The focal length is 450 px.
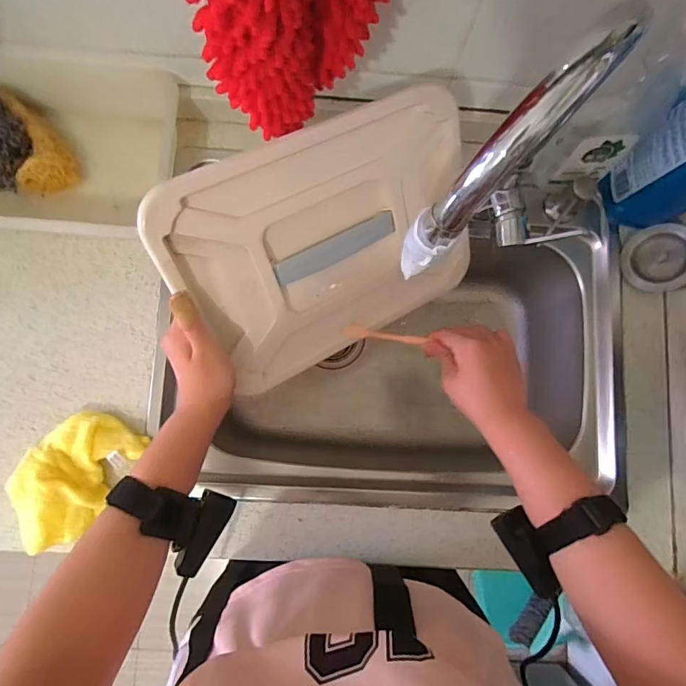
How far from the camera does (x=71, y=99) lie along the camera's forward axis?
53.1 cm

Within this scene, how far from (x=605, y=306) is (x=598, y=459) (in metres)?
0.19

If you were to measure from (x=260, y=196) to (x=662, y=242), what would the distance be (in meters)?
0.49

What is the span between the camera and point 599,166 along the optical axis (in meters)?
0.53

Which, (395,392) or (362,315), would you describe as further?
(395,392)

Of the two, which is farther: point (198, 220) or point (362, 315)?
point (362, 315)

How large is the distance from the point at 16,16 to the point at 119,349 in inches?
13.66

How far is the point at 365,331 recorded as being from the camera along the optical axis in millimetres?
483

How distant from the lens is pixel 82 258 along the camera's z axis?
21.54 inches

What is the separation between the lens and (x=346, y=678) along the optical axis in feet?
0.91

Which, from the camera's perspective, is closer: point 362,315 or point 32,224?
point 362,315

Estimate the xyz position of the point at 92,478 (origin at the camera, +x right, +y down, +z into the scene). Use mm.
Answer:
(-277, 149, 499)

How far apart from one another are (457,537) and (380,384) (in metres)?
0.28

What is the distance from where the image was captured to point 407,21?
0.42 metres

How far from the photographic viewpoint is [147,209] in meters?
0.34

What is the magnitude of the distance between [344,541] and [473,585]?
34.68 inches

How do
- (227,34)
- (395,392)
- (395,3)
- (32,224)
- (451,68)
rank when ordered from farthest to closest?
(395,392), (32,224), (451,68), (395,3), (227,34)

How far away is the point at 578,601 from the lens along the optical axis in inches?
13.07

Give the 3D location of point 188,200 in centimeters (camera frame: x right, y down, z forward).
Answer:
(-12.1, -11.1, 35.2)

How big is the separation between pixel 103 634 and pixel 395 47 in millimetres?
561

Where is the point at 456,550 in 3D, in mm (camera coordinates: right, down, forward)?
(134, 244, 528)

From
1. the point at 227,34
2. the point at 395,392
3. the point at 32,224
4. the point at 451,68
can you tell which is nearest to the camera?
the point at 227,34

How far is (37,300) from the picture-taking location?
53.8cm
